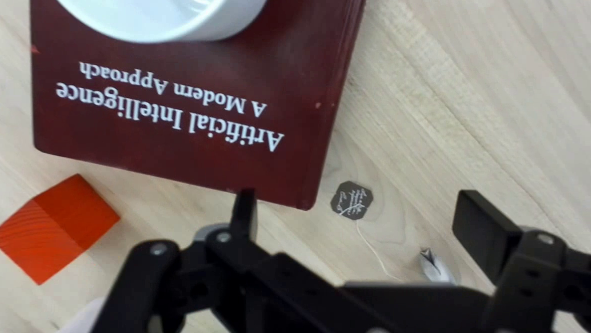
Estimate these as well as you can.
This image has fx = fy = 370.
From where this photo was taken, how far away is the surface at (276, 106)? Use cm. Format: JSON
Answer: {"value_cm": 22.7}
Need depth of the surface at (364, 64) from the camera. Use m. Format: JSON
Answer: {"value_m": 0.252}
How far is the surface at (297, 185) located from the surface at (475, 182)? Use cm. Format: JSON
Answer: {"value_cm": 13.5}
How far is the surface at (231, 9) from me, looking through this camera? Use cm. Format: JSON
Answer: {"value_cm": 14.3}
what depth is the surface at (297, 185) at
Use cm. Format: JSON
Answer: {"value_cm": 24.2}
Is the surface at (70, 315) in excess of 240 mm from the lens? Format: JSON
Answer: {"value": true}
